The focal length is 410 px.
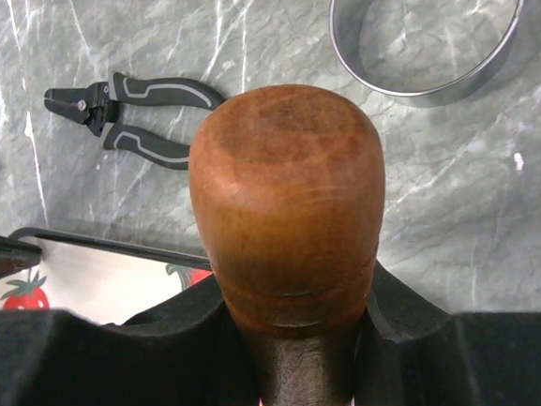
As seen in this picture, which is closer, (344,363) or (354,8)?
(344,363)

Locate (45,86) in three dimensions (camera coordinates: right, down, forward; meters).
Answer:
(-0.180, -0.094, 0.351)

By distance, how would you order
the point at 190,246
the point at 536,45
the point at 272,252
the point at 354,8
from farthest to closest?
the point at 190,246
the point at 354,8
the point at 536,45
the point at 272,252

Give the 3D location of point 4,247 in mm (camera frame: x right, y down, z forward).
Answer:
(-185, 31, 311)

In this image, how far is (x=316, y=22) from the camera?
0.23 metres

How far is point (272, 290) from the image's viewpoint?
0.06 meters

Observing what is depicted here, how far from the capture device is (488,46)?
0.18 meters

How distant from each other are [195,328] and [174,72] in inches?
9.65

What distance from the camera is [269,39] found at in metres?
0.24

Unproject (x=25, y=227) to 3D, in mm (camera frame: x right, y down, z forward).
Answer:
(-200, 20, 364)

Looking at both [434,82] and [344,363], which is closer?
[344,363]

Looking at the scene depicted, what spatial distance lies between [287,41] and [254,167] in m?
0.20

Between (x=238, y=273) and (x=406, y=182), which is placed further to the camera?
(x=406, y=182)

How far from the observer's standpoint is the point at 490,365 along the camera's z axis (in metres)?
0.03

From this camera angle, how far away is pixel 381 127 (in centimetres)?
20.6

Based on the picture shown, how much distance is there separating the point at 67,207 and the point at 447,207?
0.931 ft

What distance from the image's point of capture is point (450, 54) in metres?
0.19

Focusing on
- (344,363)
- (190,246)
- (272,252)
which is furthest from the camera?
(190,246)

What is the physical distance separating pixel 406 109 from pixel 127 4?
0.729ft

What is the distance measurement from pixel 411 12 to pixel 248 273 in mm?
188

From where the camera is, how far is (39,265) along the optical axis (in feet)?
1.15

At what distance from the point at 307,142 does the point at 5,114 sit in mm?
406

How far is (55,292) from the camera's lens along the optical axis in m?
0.34
